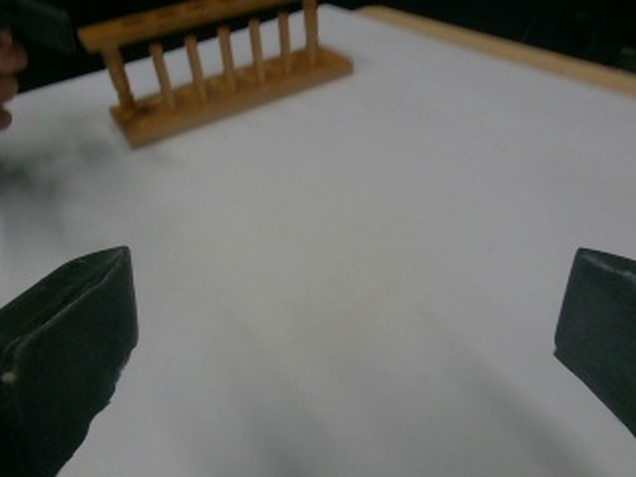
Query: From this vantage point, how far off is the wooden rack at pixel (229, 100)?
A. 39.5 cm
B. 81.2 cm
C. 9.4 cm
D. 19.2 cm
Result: A
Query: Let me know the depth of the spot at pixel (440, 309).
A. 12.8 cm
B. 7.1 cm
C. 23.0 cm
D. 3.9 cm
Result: C
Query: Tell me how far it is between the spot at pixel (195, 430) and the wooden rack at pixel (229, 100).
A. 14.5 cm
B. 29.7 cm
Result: B
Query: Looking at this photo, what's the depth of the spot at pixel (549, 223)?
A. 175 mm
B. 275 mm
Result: B
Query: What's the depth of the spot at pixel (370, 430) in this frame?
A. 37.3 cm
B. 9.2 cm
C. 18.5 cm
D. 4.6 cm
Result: C
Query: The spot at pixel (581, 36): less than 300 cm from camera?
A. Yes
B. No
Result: A
